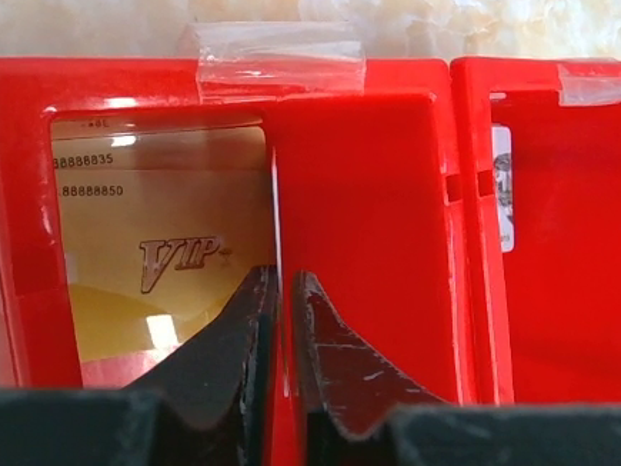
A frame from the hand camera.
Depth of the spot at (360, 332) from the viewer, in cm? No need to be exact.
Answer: Roughly 20 cm from the viewpoint.
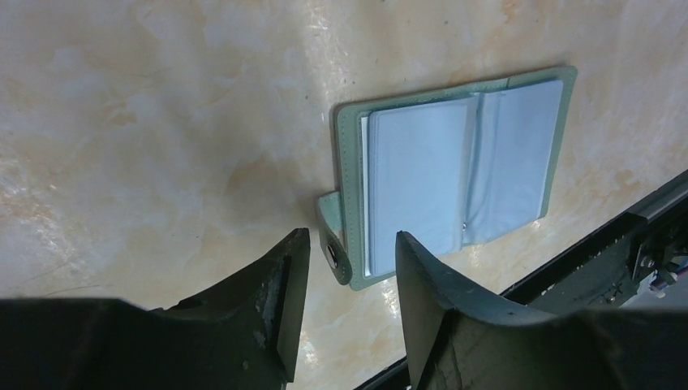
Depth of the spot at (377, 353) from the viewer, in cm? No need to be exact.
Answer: Roughly 24 cm from the viewpoint.
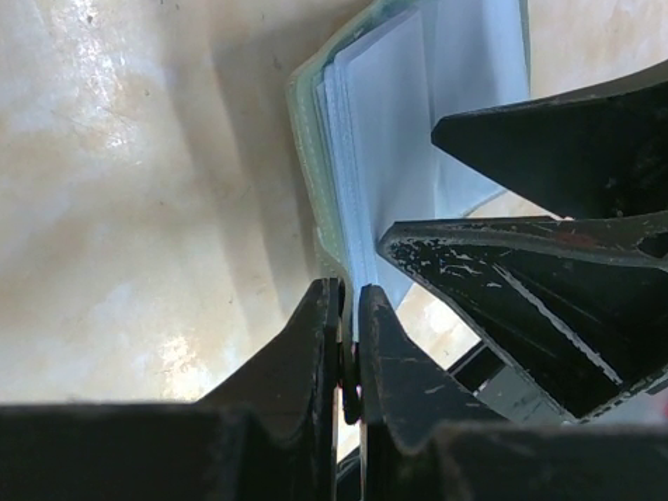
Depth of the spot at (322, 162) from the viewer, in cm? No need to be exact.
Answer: Roughly 17 cm from the viewpoint.
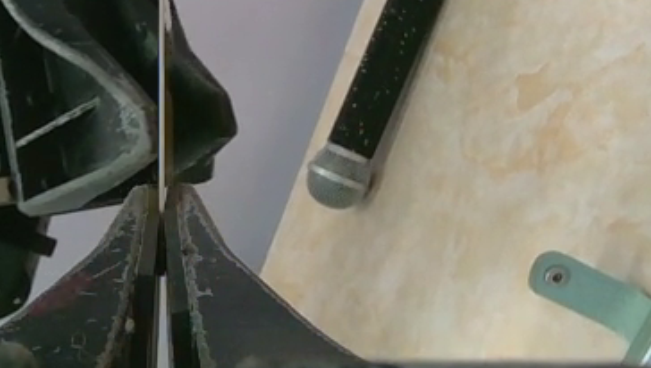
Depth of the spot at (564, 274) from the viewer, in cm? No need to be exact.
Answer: Roughly 37 cm from the viewpoint.
